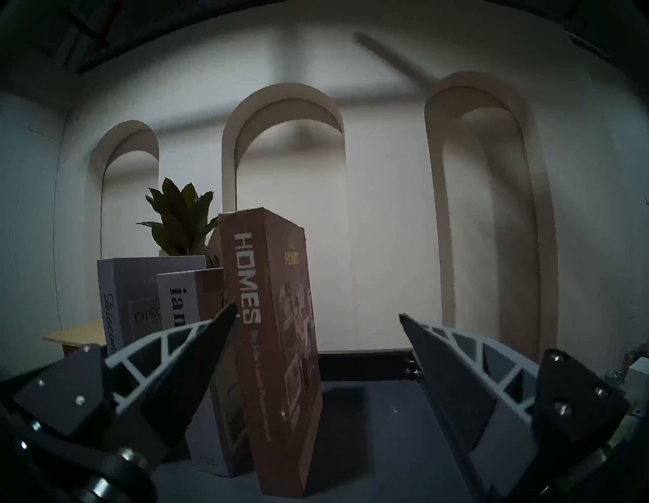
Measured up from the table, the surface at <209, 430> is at 6.2 centimeters.
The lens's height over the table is 23.2 centimeters.
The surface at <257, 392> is 11.9 centimeters above the table.
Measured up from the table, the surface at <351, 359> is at 4.1 centimeters.
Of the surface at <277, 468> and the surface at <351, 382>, the surface at <277, 468> is higher.
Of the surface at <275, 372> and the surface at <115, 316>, the surface at <115, 316> is higher.
